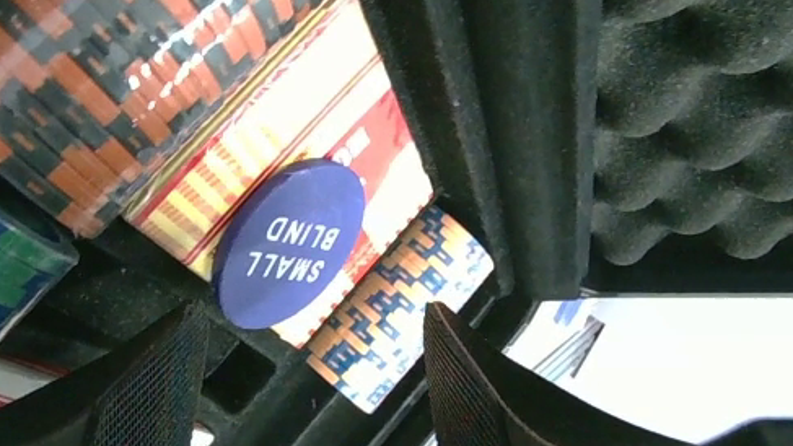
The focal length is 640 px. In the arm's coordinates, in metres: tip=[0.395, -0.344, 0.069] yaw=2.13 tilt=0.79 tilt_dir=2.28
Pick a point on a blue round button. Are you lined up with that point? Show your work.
Blue round button: at (292, 236)
Where the gripper would land, going straight down: (269, 277)
Error right in the picture: about 0.008 m
Error up in the picture: about 0.009 m
Picture right, in the arm's axes = (cos(yaw), sin(yaw)) = (cos(2.13), sin(2.13)) = (-0.531, 0.848)
Picture up, in the arm's axes = (-sin(yaw), cos(yaw)) = (-0.848, -0.531)
Move = error right * picture right + error up * picture up = 0.008 * (-0.531, 0.848) + 0.009 * (-0.848, -0.531) = (-0.012, 0.002) m
Target = tip + move = (0.395, -0.344) + (-0.012, 0.002) = (0.383, -0.342) m
Distance to move = sqrt((-0.012)^2 + 0.002^2) = 0.012 m
Lined up (within 0.02 m)? 0.012 < 0.02, so yes
